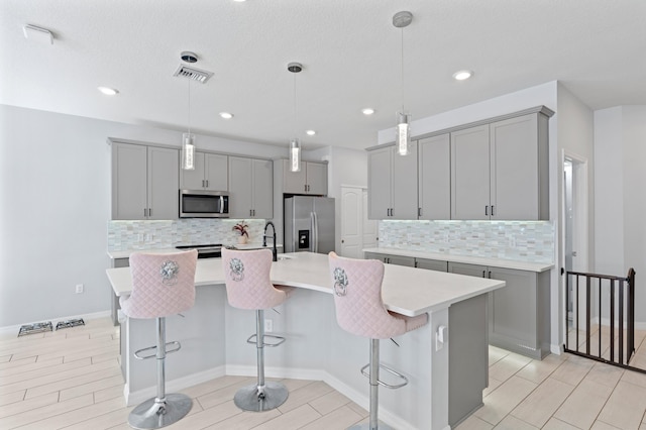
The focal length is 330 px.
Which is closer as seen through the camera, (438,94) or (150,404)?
(150,404)

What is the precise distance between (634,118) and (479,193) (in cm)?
226

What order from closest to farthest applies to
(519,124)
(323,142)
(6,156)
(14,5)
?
(14,5) < (519,124) < (6,156) < (323,142)

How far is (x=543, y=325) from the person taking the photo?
125 inches

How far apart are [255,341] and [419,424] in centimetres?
137

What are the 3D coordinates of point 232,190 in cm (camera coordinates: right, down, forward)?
(-149, -41, 537)

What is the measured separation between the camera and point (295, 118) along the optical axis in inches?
176

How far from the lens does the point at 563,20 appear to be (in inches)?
87.7

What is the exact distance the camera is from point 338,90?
136 inches

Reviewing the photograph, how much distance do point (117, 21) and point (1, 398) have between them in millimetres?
2930

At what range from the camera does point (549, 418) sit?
2.20 meters

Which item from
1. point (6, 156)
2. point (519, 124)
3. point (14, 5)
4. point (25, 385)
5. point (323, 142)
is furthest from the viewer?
point (323, 142)

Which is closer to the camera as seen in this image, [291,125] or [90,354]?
[90,354]

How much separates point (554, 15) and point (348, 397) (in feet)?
9.97

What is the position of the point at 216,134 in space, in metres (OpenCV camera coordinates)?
(-1.75, -1.32, 5.34)

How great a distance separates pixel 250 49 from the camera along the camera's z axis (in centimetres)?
260

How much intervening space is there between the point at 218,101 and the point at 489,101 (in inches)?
123

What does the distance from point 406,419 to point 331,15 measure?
2659 mm

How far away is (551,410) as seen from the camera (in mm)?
2293

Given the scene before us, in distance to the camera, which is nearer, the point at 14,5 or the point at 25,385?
the point at 14,5

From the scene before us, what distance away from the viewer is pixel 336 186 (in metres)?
6.18

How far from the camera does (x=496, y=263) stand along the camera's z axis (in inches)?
133

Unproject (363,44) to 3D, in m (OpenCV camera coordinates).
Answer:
(0.32, -1.32, 2.53)
